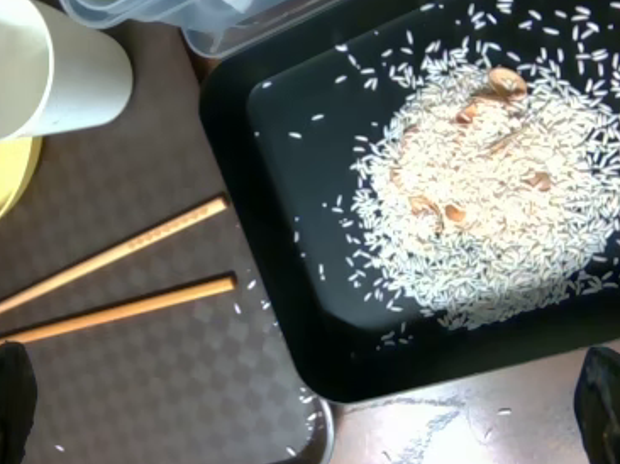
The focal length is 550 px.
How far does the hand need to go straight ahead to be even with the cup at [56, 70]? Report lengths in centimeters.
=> 18.6 centimeters
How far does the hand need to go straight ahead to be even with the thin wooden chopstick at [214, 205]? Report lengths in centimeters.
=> 22.3 centimeters
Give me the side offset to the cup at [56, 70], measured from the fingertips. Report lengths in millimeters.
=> left by 115 millimeters
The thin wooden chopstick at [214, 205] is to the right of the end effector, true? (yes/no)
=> no
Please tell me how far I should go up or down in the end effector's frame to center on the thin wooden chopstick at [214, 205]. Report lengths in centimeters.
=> down by 7.3 centimeters
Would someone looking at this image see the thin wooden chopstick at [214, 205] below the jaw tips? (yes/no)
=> no
